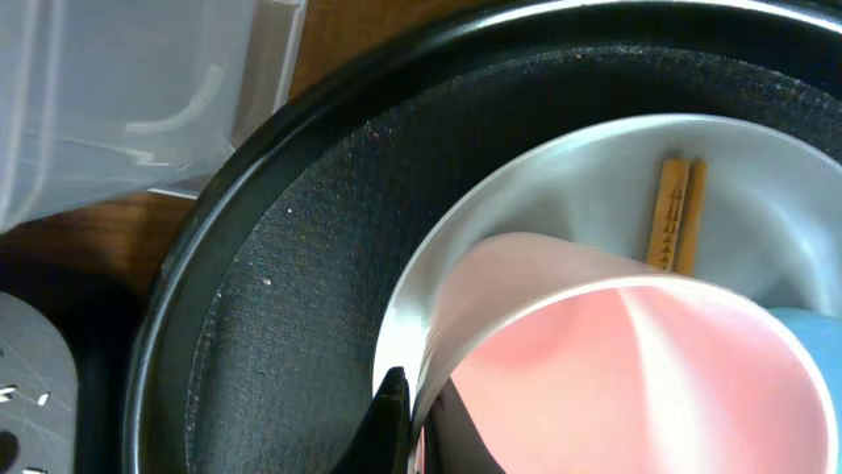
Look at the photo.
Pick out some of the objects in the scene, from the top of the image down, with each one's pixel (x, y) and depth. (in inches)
clear plastic container: [100, 99]; 5.9 in
wooden stick: [670, 199]; 5.8 in
wooden stick: [691, 220]; 5.8 in
gray plastic object: [771, 232]; 6.0 in
black round tray: [254, 350]; 6.6 in

